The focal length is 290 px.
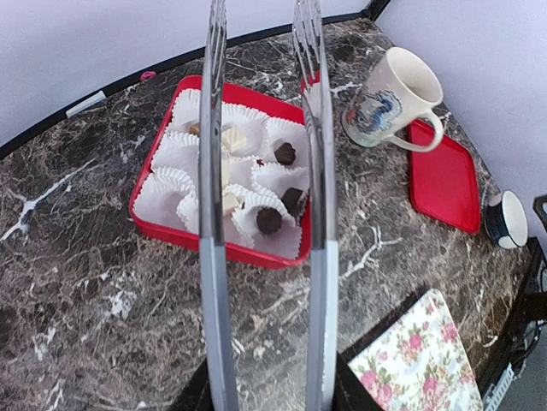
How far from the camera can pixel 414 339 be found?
1.150 ft

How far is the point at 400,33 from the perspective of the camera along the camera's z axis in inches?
23.83

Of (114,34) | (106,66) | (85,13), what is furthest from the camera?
(106,66)

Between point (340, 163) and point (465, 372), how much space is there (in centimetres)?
40.2

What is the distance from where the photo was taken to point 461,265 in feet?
1.375

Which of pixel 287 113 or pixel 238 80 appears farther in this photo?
pixel 238 80

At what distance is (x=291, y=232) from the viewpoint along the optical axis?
0.330 metres

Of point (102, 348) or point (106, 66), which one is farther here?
point (106, 66)

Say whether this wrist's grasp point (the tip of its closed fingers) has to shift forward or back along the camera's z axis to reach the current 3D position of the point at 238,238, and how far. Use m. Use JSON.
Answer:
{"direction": "forward", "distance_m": 0.213}

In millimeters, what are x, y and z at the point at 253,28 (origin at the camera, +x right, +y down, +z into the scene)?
(-22, -311, 451)

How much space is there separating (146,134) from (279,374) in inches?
12.80

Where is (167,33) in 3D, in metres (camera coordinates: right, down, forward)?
(-0.140, -0.245, 0.352)

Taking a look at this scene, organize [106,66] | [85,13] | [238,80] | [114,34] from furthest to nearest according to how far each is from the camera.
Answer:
[238,80] > [106,66] > [114,34] > [85,13]

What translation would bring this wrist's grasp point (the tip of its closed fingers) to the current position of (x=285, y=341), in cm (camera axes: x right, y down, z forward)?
(1.9, 9.8, 21.7)

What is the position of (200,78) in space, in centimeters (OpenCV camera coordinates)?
(-7.7, -15.0, 31.8)

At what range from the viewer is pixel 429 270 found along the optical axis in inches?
15.58

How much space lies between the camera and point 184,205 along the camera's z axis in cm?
29.7

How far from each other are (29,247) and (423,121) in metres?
0.658

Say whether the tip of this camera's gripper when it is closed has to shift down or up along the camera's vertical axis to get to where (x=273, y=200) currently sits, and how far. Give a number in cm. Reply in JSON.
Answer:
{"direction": "up", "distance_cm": 6.0}

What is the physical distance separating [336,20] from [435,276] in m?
0.540

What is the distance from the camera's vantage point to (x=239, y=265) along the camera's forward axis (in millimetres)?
322

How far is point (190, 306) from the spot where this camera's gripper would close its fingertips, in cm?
22.4

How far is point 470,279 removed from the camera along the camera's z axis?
418mm

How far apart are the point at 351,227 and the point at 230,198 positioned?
168 mm

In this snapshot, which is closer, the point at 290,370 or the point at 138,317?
the point at 138,317

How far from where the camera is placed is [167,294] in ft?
0.952

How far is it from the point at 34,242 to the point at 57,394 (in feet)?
0.566
